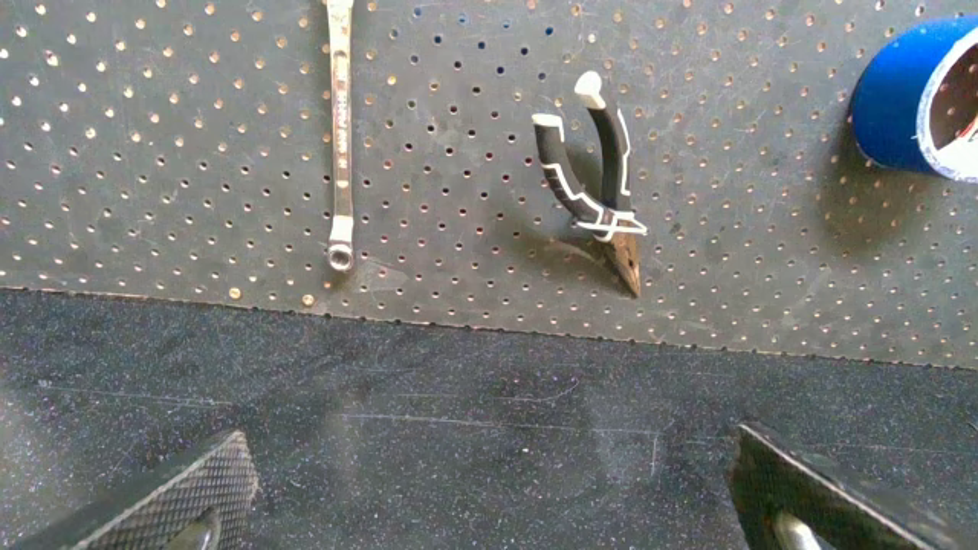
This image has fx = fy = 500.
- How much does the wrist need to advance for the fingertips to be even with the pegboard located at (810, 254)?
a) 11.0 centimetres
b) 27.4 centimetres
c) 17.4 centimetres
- b)
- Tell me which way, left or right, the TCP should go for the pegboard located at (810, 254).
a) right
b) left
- a)
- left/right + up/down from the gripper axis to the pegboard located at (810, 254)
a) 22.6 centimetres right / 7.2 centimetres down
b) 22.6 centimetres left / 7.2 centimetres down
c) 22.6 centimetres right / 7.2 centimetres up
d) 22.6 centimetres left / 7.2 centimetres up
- a)
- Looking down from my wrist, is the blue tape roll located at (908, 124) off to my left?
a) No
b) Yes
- a)
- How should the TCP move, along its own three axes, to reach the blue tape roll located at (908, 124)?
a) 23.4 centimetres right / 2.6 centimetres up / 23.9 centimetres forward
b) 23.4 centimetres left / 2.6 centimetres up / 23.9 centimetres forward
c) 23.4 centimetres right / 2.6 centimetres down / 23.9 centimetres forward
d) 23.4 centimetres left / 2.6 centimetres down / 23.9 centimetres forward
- a)
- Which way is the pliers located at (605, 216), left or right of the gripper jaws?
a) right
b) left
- a)
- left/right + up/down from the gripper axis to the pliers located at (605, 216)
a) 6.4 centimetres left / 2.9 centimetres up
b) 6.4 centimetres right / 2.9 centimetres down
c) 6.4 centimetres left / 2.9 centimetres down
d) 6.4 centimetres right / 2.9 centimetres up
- b)
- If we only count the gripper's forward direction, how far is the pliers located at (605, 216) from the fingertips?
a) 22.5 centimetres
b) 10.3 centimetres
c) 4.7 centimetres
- a)
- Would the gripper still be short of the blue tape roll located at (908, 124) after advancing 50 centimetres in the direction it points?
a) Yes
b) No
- b)
